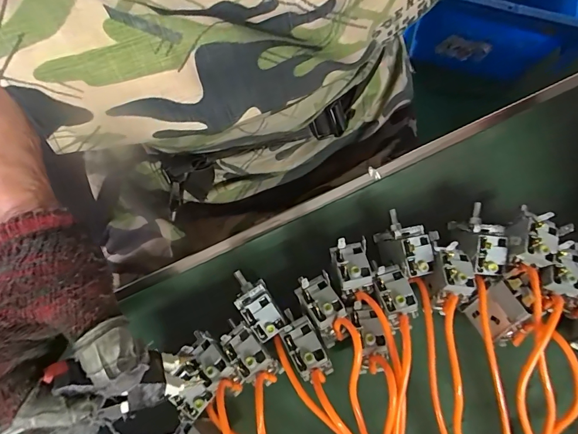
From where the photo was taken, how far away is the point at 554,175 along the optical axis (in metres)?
0.383

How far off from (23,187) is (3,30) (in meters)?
0.130

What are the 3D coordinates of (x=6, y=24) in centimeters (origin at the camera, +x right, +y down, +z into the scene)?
(-13.0, -8.9, 17.6)

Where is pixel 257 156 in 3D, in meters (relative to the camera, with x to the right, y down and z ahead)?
(-0.029, -0.054, 0.344)

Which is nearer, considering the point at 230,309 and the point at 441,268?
the point at 441,268

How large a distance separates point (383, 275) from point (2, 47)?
263 mm

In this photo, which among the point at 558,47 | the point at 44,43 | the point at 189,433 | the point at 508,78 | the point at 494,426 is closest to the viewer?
the point at 44,43

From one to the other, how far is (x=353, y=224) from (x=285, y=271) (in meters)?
0.073

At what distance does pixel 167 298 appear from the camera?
0.345 m

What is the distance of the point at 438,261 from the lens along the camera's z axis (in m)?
0.289

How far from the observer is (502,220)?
306 millimetres

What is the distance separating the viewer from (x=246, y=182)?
0.376 metres

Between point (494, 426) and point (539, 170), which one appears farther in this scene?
point (539, 170)

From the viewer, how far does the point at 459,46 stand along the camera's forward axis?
99.6 cm

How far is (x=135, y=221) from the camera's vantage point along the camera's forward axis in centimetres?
40.6

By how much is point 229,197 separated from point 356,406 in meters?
0.218

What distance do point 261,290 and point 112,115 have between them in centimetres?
15.8

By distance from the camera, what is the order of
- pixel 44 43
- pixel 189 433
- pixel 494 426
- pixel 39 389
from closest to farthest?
pixel 44 43
pixel 39 389
pixel 189 433
pixel 494 426

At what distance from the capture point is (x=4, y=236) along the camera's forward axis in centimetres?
25.2

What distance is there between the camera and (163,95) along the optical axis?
0.221m

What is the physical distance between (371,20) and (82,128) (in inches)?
7.19

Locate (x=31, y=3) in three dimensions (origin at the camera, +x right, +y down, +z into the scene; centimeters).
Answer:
(-11.6, -9.7, 17.4)
